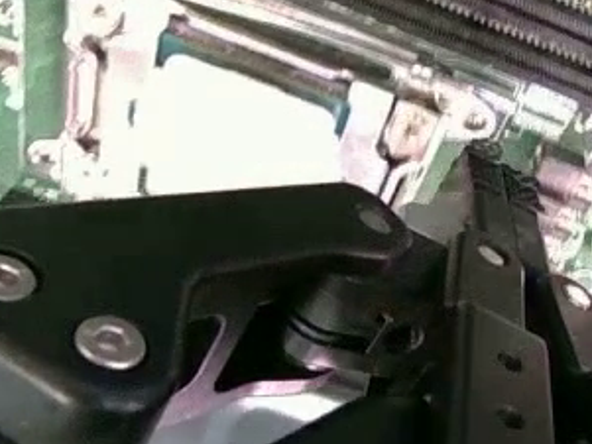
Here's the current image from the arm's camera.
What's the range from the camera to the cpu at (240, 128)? 0.179 metres
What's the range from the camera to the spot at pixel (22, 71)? 0.194 metres
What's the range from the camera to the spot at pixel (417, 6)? 0.153 metres
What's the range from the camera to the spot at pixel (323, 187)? 0.115 metres
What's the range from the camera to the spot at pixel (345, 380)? 0.112 metres
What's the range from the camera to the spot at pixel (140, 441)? 0.076 metres
